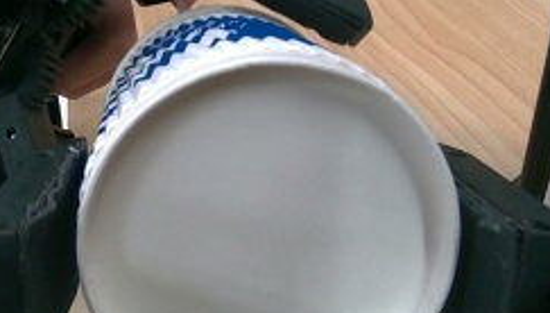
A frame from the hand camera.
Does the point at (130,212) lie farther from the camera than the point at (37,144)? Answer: No.
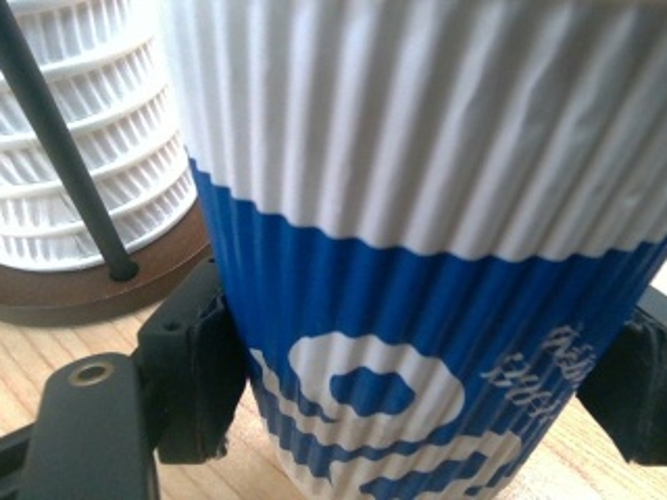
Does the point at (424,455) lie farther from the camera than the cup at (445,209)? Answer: Yes.
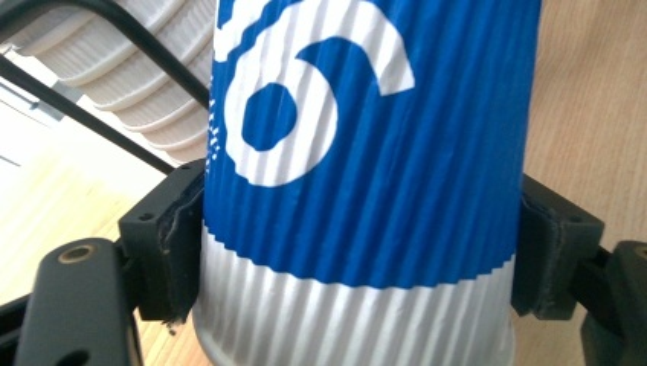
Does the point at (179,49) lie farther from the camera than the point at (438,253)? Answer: Yes.
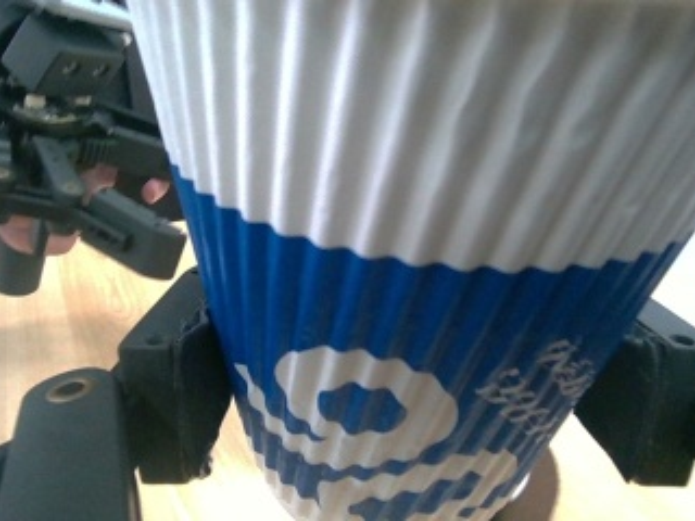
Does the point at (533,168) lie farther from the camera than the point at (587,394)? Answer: No.
